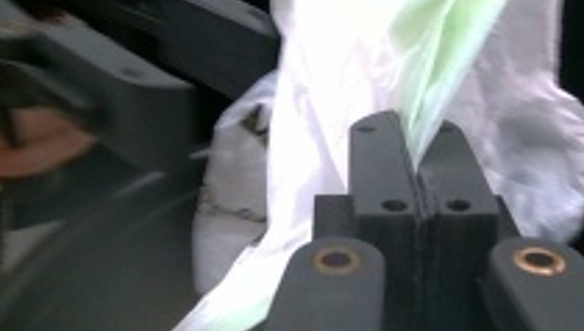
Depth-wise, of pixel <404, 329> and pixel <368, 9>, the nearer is pixel <404, 329>.
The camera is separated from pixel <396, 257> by 83 mm.
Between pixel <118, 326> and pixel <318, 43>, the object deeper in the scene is pixel <118, 326>.
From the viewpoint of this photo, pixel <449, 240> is 82 mm away.
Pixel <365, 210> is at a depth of 83 mm.
